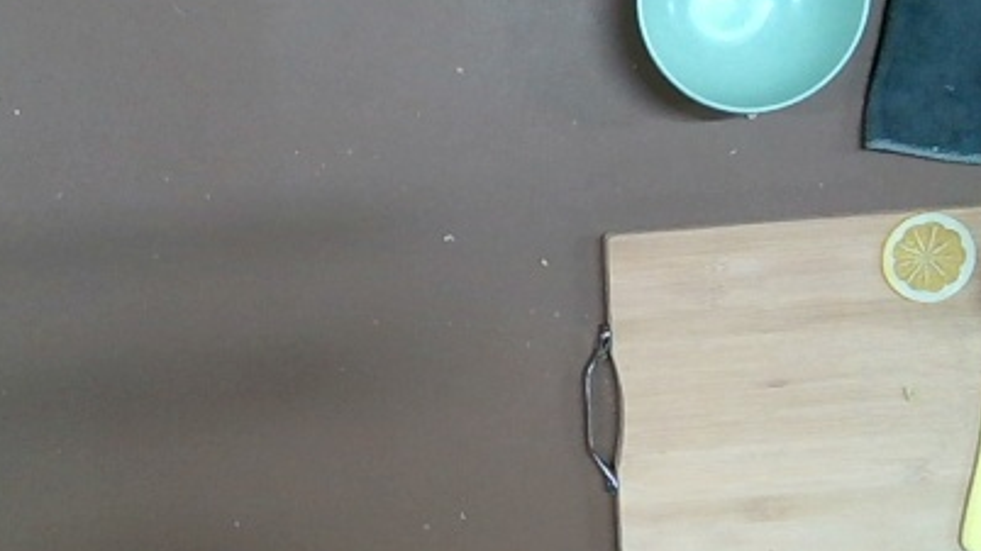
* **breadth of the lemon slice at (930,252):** 5.9 cm
